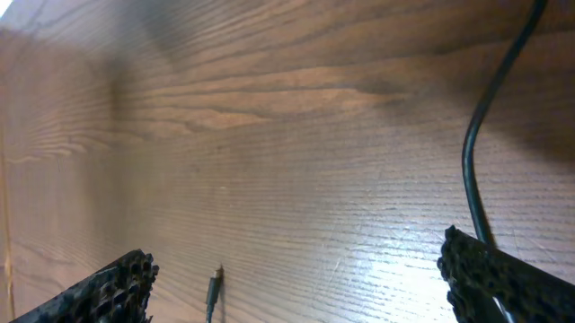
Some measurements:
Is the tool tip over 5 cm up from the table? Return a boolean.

True

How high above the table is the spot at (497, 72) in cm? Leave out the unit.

0.0

